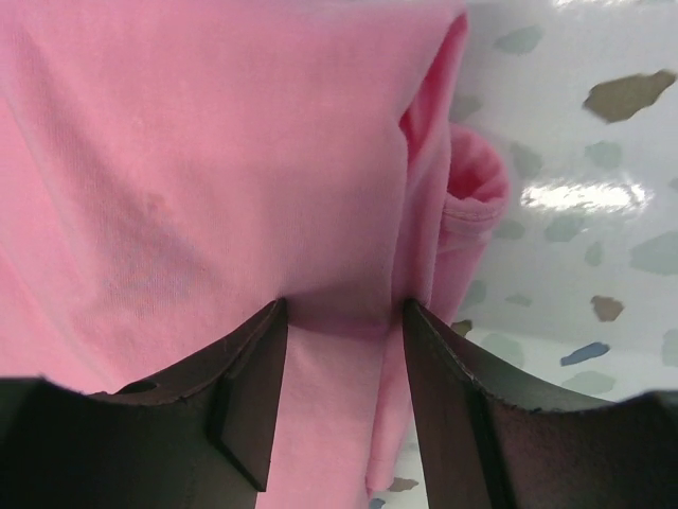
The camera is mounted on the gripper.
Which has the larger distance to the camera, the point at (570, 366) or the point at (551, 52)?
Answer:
The point at (570, 366).
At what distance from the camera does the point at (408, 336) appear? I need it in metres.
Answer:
0.134 meters.
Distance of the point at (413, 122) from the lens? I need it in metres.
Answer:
0.110 meters.
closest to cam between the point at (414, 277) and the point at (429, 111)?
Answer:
The point at (429, 111).
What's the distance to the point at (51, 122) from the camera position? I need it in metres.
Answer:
0.133 meters.
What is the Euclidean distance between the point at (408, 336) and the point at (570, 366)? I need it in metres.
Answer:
0.063 meters.
